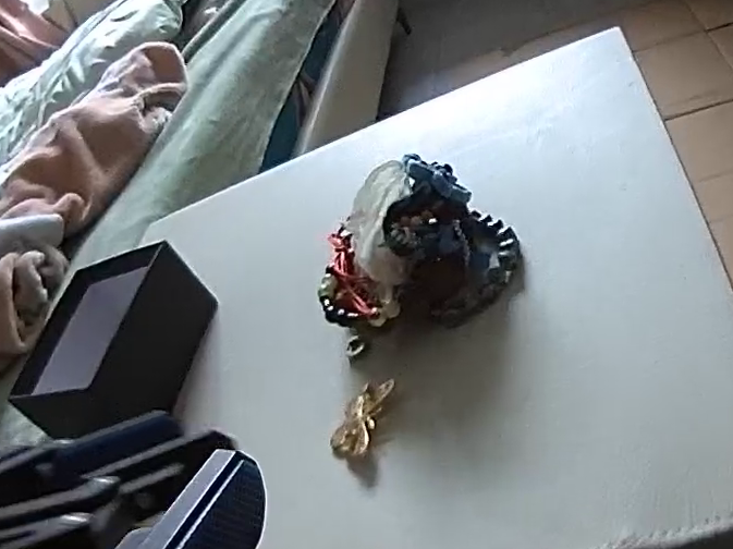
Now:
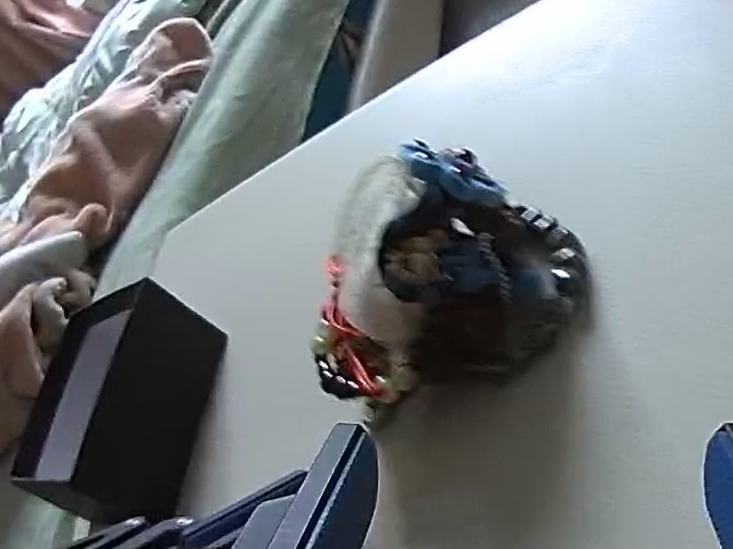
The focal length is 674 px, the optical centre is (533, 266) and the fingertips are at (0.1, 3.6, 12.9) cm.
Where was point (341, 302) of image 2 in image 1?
[351, 256]
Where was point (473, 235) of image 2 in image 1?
[447, 220]
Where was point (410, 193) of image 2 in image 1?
[409, 185]
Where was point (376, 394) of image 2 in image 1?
[370, 319]
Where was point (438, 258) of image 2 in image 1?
[424, 230]
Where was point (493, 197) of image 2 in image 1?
[463, 198]
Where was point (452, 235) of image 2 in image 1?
[434, 218]
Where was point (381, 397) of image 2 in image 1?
[374, 320]
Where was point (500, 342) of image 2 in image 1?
[458, 294]
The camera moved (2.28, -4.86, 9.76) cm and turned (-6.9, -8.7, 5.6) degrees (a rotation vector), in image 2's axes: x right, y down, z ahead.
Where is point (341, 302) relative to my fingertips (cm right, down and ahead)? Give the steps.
Match in image 1: (351, 256)
Lens distortion: small
With the camera's turn undone = (351, 256) rotated by (6.9, 8.7, -5.6) degrees = (452, 188)
Shift in y = 188 - 302 = -114 px
Pixels from centre = 188 - 266 = -78 px
Depth = (focal length * move down - pixels from centre * move ahead) / shift = (674 * (-4.86) - (-78) * 9.76) / (-114) = (-3275.64 - (-761.28)) / (-114) = -2514.36 / (-114) = 22.1 cm
Right of the camera: about -6.5 cm
Down from the camera: about 1.2 cm
From the fingertips = (right, down, depth) - fingertips = (-6.5, 1.2, 22.1) - (0.1, 3.6, 12.9) = (-6.6, -2.4, 9.2) cm
Between the fingers? no
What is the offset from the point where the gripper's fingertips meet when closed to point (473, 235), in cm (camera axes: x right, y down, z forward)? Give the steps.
Match in image 1: (447, 220)
Lens distortion: small
With the camera's turn undone = (447, 220) rotated by (6.9, 8.7, -5.6) degrees = (541, 142)
Shift in y = 142 - 235 = -93 px
Pixels from centre = 142 - 266 = -124 px
Depth = (focal length * move down - pixels from centre * move ahead) / shift = (674 * (-4.86) - (-124) * 9.76) / (-93) = (-3275.64 - (-1210.24)) / (-93) = -2065.4 / (-93) = 22.2 cm
Right of the camera = (x - centre x) * depth / focal length = (473 - 533) * 22.2 / 674 = -2.0 cm
Down from the camera = (y - centre y) * depth / focal length = (235 - 266) * 22.2 / 674 = -1.0 cm
From the fingertips = (right, down, depth) - fingertips = (-2.0, -1.0, 22.2) - (0.1, 3.6, 12.9) = (-2.1, -4.6, 9.3) cm
Between the fingers? no
